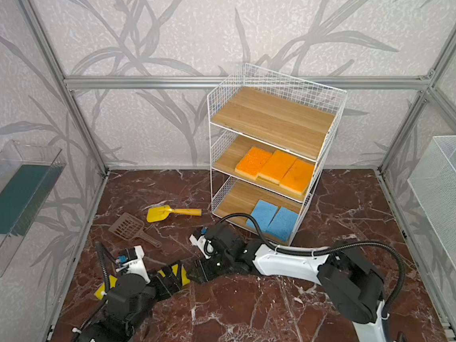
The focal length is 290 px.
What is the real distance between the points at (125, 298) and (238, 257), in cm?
26.4
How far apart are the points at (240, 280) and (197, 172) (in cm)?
49.8
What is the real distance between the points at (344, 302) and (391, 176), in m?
0.914
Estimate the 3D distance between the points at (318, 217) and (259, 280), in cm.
33.5
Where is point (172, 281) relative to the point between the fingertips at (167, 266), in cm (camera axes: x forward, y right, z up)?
-9.3, 3.0, -1.0
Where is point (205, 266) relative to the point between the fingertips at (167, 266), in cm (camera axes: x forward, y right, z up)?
2.5, 9.5, -0.5
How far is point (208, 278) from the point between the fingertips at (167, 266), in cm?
11.3
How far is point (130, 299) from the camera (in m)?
0.552
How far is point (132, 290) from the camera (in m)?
0.555
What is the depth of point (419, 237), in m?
1.075
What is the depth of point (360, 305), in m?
0.504
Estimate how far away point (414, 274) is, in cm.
94.3
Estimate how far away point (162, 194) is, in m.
1.153
